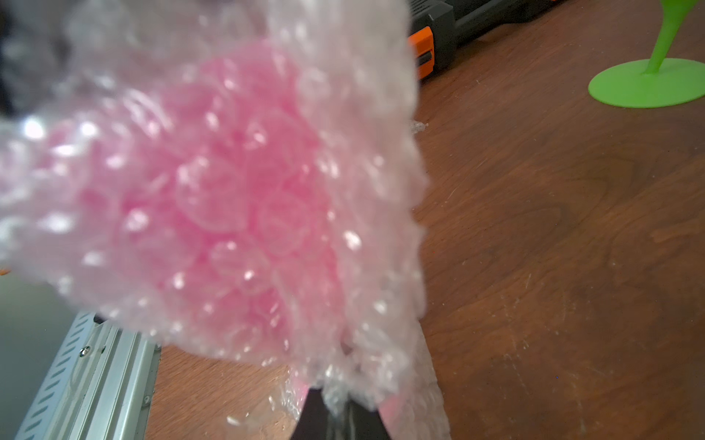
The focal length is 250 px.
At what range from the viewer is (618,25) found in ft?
0.823

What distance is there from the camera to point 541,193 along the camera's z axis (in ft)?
0.562

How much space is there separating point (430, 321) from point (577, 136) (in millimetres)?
176

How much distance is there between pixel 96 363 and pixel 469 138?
426mm

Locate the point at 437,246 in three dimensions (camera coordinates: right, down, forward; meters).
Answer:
(0.070, 0.020, 0.178)

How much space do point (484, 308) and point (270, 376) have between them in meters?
0.145

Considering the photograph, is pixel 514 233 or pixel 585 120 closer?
pixel 514 233

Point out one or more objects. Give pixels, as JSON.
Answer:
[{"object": "bare green wine glass", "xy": [648, 85]}]

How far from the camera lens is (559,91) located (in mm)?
225

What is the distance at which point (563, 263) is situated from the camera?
0.463 feet

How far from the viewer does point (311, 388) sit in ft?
0.251

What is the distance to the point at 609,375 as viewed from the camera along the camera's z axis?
0.355 feet

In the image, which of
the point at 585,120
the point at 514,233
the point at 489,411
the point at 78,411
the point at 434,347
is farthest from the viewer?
the point at 78,411

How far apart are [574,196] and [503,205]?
4.0 centimetres

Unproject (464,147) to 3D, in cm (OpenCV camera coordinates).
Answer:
(11.4, -5.9, 22.8)

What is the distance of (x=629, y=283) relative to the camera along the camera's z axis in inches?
4.91

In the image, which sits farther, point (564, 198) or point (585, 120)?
point (585, 120)

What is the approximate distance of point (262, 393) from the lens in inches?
6.51
